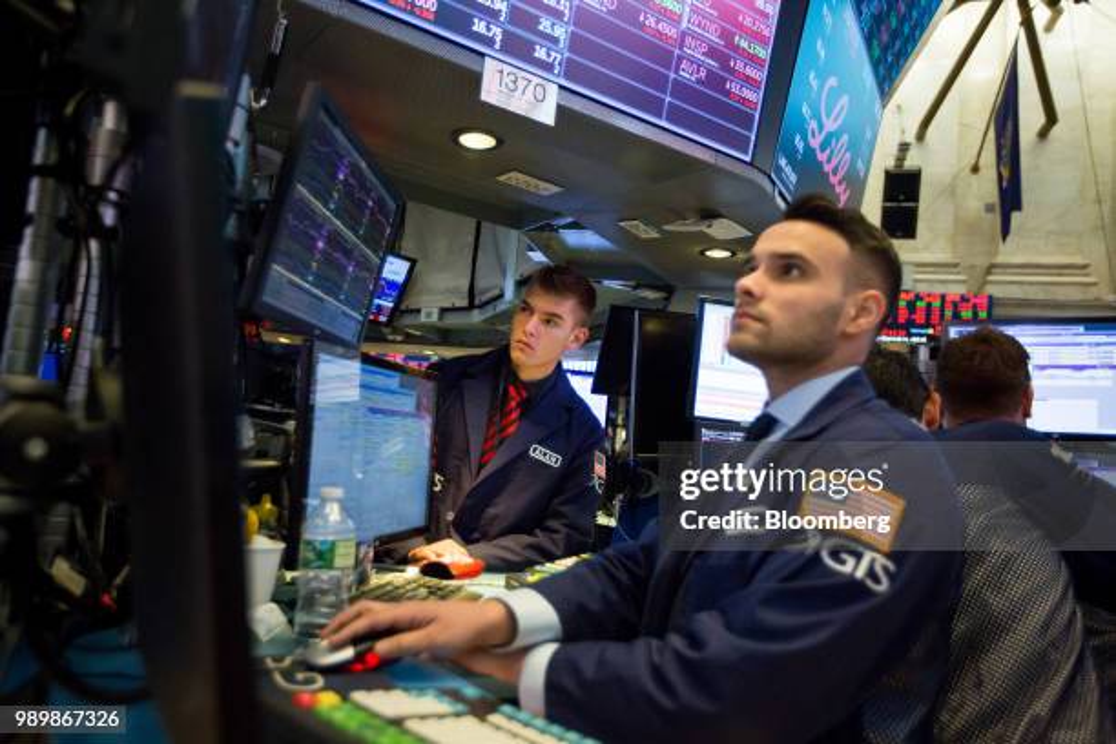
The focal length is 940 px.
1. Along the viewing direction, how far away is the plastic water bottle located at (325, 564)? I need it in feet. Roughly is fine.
4 ft.
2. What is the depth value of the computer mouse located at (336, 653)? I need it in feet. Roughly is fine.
3 ft.
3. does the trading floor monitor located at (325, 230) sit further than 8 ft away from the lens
No.
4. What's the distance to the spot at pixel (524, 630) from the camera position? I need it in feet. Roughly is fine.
4 ft.
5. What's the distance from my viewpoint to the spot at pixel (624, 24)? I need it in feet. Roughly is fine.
7 ft.
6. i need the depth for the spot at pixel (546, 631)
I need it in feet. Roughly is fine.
4 ft.
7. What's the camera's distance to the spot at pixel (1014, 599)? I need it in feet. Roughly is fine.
4 ft.
